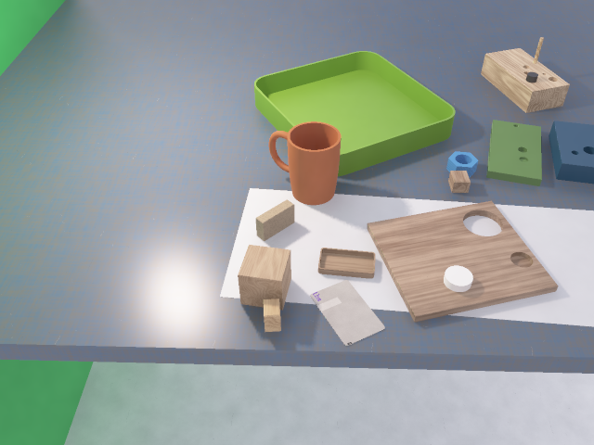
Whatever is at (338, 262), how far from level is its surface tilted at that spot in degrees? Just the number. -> 0
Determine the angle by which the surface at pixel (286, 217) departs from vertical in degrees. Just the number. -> 0
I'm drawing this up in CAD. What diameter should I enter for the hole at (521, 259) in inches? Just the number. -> 1.1
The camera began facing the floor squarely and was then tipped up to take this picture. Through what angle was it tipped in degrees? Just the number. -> 48
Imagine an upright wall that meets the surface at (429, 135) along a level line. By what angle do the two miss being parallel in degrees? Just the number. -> 0
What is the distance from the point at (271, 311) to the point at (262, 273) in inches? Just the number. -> 1.8
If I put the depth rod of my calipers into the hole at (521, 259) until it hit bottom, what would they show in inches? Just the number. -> 0.3
